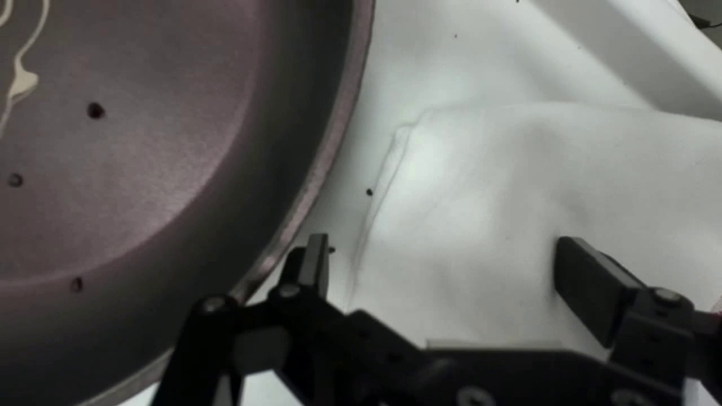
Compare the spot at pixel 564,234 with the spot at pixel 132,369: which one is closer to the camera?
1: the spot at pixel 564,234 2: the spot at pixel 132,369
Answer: 2
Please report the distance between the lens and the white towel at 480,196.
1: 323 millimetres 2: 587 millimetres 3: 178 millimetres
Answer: 3
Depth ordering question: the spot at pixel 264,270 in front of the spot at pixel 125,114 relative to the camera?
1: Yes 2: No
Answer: 1
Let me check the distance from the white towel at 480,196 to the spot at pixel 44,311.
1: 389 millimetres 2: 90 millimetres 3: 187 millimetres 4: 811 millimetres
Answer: 3
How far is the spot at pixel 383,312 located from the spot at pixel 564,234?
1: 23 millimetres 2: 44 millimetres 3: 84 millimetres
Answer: 3
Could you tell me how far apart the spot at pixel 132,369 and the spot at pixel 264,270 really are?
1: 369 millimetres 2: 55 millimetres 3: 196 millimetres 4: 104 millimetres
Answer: 2
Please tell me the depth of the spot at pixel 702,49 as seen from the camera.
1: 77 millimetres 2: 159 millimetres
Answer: 2
